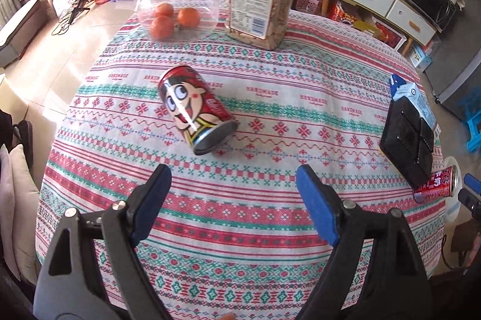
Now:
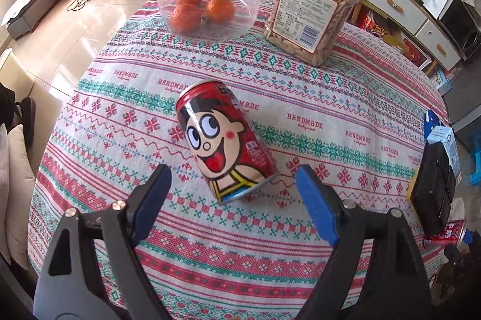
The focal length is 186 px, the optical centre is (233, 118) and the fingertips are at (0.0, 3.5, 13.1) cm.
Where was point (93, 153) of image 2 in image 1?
[96, 138]
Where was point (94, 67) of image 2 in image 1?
[91, 75]
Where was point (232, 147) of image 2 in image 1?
[197, 103]
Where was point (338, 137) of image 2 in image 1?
[294, 100]
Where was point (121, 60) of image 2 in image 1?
[114, 66]
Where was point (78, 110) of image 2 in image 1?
[81, 109]
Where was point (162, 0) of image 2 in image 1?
[142, 15]
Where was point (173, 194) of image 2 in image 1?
[161, 156]
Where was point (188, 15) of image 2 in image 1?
[163, 25]
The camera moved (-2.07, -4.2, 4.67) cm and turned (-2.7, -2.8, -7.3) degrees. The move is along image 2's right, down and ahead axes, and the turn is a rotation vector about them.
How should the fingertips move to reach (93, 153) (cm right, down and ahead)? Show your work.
Match in image 1: (96, 138)
Lens distortion: too large to triangulate
Estimated depth ≈ 14.9 cm
Right of the camera ≈ -14.4 cm
Down from the camera ≈ 3.6 cm
From the fingertips = (right, down, depth) - fingertips = (-14.4, 3.6, 14.9) - (0.0, 3.5, 13.1) = (-14.4, 0.1, 1.8) cm
Between the fingers? no
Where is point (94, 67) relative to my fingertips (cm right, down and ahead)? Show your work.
Match in image 1: (91, 75)
Lens distortion: too large to triangulate
Estimated depth ≈ 20.3 cm
Right of the camera ≈ -19.8 cm
Down from the camera ≈ -7.3 cm
From the fingertips = (right, down, depth) - fingertips = (-19.8, -7.3, 20.3) - (0.0, 3.5, 13.1) = (-19.8, -10.8, 7.2) cm
Between the fingers? no
